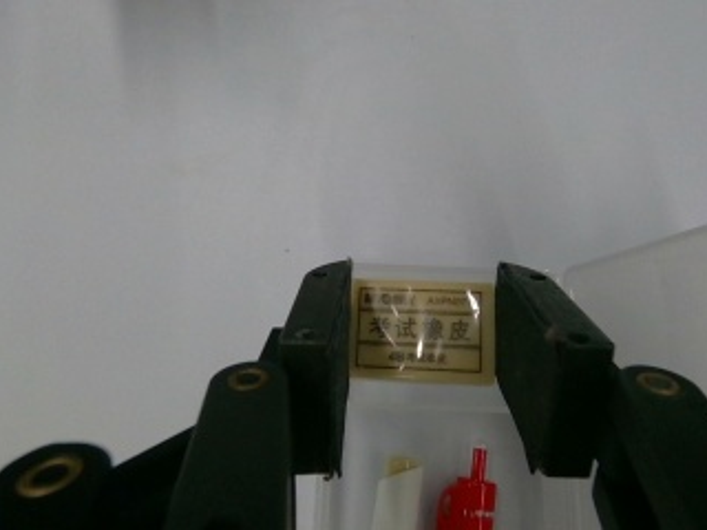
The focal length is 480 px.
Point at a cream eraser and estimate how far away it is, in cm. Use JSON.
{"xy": [420, 336], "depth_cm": 9.7}
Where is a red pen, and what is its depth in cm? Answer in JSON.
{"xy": [476, 493], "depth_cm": 13.8}
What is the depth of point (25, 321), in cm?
16.3
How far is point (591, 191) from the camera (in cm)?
18.1
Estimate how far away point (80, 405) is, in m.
0.155
